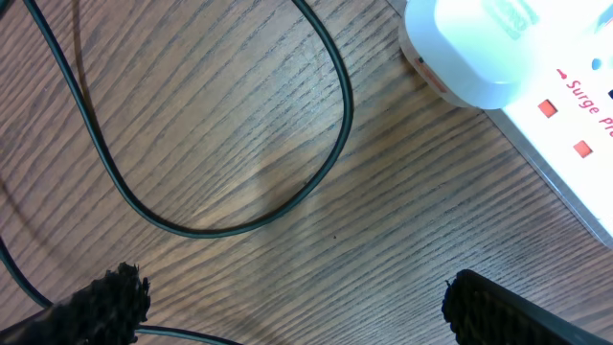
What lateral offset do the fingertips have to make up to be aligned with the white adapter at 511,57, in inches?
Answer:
right 2.5
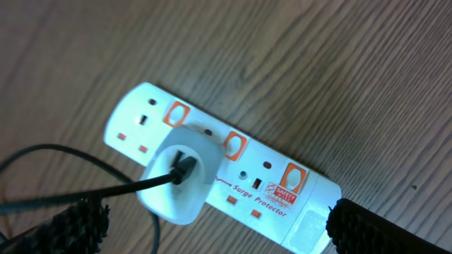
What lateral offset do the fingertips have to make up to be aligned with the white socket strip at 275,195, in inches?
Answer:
right 1.6
